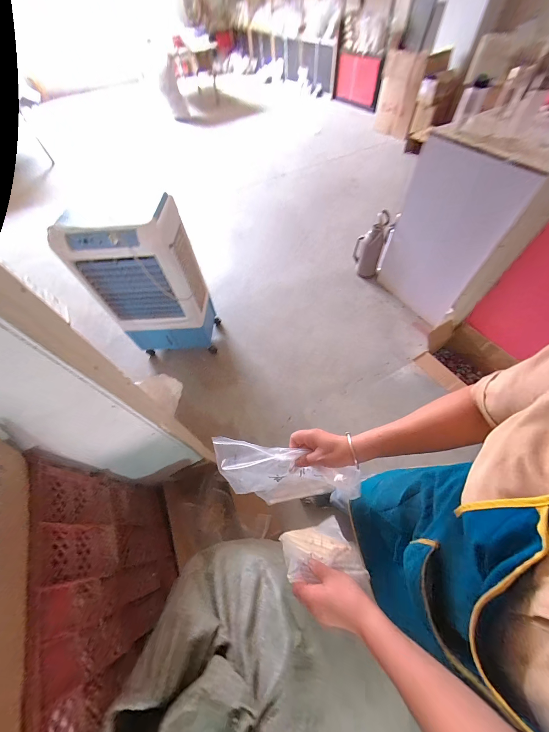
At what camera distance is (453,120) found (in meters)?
1.244

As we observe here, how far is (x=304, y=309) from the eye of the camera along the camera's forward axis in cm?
204.4

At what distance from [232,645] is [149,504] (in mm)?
580

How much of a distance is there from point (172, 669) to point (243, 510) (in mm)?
604

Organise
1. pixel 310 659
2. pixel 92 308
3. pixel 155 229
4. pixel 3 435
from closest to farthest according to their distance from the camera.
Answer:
1. pixel 3 435
2. pixel 310 659
3. pixel 155 229
4. pixel 92 308

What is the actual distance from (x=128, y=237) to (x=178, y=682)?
1.329 meters

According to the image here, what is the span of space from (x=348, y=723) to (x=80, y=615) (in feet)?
2.021

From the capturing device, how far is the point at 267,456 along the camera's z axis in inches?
19.06

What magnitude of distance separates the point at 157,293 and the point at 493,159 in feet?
5.680

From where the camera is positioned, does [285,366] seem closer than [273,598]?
No

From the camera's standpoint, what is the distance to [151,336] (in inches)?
66.21

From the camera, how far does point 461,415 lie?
0.391 meters

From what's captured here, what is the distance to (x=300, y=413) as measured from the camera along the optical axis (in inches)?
59.22

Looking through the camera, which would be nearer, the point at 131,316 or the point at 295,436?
the point at 295,436

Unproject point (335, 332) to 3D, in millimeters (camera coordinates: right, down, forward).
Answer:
(462, -256, 1890)

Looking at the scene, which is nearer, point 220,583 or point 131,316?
point 220,583

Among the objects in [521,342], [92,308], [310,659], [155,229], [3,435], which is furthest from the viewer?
[92,308]

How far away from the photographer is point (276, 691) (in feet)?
1.525

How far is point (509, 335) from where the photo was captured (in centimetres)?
143.6

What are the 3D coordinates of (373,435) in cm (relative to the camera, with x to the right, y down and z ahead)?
(17.1, 12.1, 43.3)

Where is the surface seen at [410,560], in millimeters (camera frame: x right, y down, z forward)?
(264, 378, 485)

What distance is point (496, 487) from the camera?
0.243 meters

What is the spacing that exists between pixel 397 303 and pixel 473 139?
945 mm
